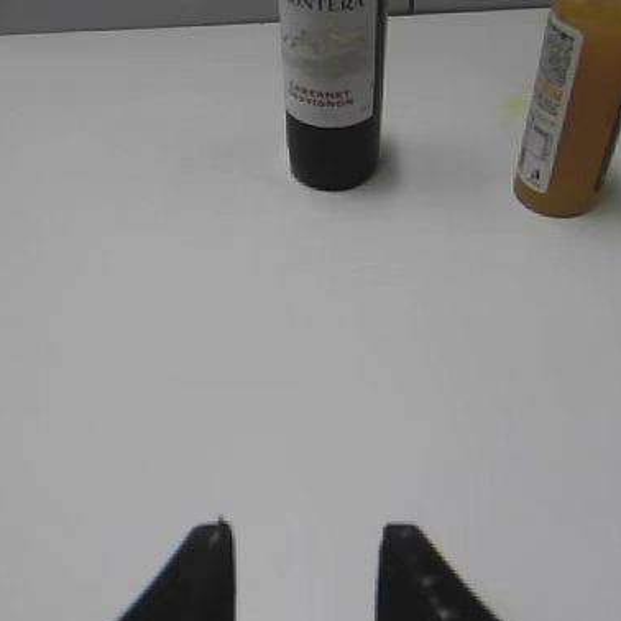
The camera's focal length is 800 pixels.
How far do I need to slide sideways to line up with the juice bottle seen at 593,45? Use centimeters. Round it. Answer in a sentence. To line the gripper up with the juice bottle seen at 593,45, it needs to move 15 cm right.
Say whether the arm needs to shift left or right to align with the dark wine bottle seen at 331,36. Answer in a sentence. Relative to the end effector, the dark wine bottle seen at 331,36 falls on the right.
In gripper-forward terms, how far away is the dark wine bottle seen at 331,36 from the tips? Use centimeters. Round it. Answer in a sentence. The dark wine bottle seen at 331,36 lies ahead of the gripper tips, along the gripper axis, by 37 cm.
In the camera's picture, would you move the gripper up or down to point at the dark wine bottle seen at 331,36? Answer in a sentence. In the gripper's camera frame, the direction toward the dark wine bottle seen at 331,36 is up.
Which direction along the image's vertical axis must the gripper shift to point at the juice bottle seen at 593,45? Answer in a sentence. Seen from the hand camera, aiming at the juice bottle seen at 593,45 calls for a shift up.
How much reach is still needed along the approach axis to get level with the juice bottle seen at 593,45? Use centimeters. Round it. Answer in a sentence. Moving straight along its axis, the tool tip reaches the level of the juice bottle seen at 593,45 after 34 cm.
